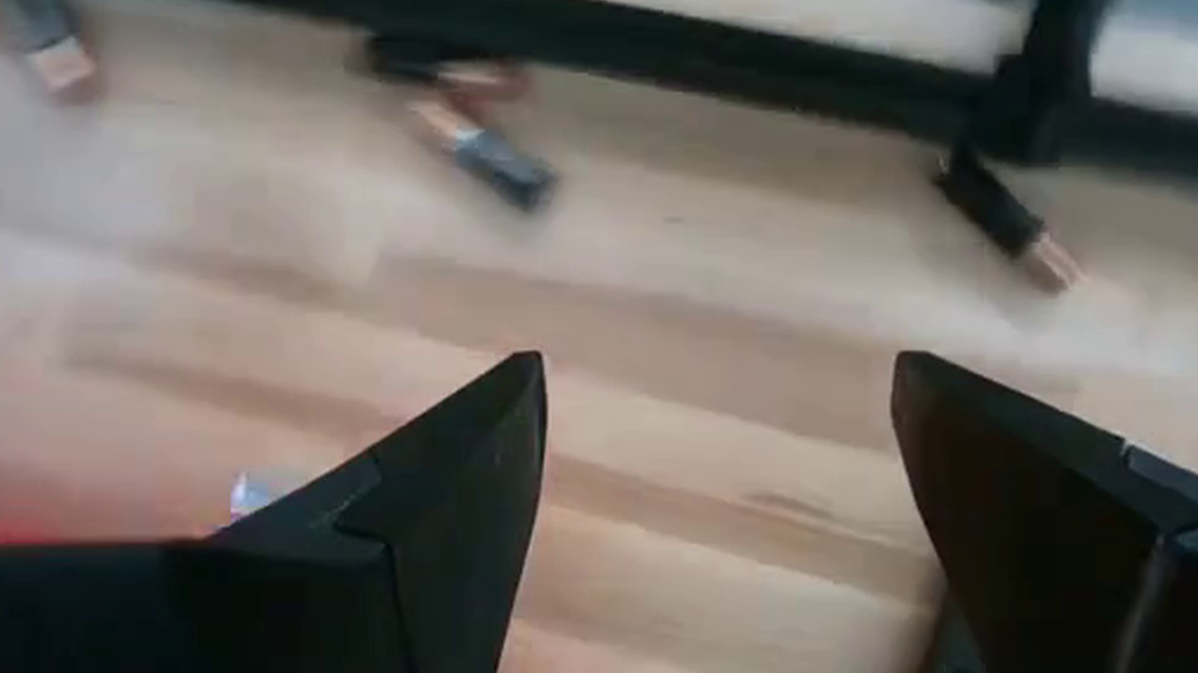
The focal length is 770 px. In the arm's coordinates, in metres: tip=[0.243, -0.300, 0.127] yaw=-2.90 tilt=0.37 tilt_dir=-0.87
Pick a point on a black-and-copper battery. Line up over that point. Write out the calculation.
Black-and-copper battery: pixel (36, 12)
Spot straight below the gripper: (767, 302)
Gap right in the picture ≈ -0.252 m
Gap up in the picture ≈ 0.097 m
Picture right, in the arm's axes = (cos(yaw), sin(yaw)) = (cos(-2.90), sin(-2.90)) = (-0.971, -0.239)
Picture up, in the arm's axes = (-sin(yaw), cos(yaw)) = (0.239, -0.971)
Move = gap right × picture right + gap up × picture up = -0.252 × (-0.971, -0.239) + 0.097 × (0.239, -0.971) = (0.268, -0.034) m
Goal = tip + move = (0.243, -0.300) + (0.268, -0.034) = (0.511, -0.334) m
Distance to move = √(0.268² + (-0.034)²) = 0.270 m
Lined up before moving (within 0.02 m)? 0.270 ≥ 0.02, so no
